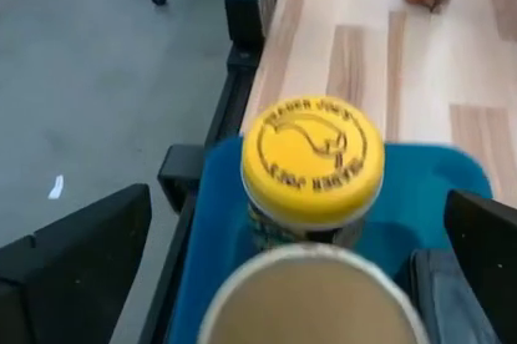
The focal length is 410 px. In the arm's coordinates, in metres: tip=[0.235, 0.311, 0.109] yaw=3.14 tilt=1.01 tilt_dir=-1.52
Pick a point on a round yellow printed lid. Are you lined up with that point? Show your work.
Round yellow printed lid: pixel (314, 158)
Where the gripper would land if lowered vertically: (303, 239)
Offset right in the picture ≈ 0.005 m
Offset up in the picture ≈ 0.024 m
Picture right, in the arm's axes = (cos(yaw), sin(yaw)) = (cos(3.14), sin(3.14)) = (-1.000, 0.002)
Picture up, in the arm's axes = (-sin(yaw), cos(yaw)) = (-0.002, -1.000)
Move = offset right · picture right + offset up · picture up = 0.005 · (-1.000, 0.002) + 0.024 · (-0.002, -1.000) = (-0.005, -0.024) m
Target = tip + move = (0.235, 0.311) + (-0.005, -0.024) = (0.230, 0.287) m
Distance to move = √((-0.005)² + (-0.024)²) = 0.025 m
Lined up (within 0.02 m)? 0.025 ≥ 0.02, so no
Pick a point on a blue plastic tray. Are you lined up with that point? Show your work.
Blue plastic tray: pixel (420, 190)
Where the gripper would land if lowered vertically: (303, 239)
Offset right in the picture ≈ 0.060 m
Offset up in the picture ≈ 0.046 m
Picture right, in the arm's axes = (cos(yaw), sin(yaw)) = (cos(3.14), sin(3.14)) = (-1.000, 0.002)
Picture up, in the arm's axes = (-sin(yaw), cos(yaw)) = (-0.002, -1.000)
Move = offset right · picture right + offset up · picture up = 0.060 · (-1.000, 0.002) + 0.046 · (-0.002, -1.000) = (-0.060, -0.046) m
Target = tip + move = (0.235, 0.311) + (-0.060, -0.046) = (0.175, 0.265) m
Distance to move = √((-0.060)² + (-0.046)²) = 0.076 m
Lined up (within 0.02 m)? 0.076 ≥ 0.02, so no
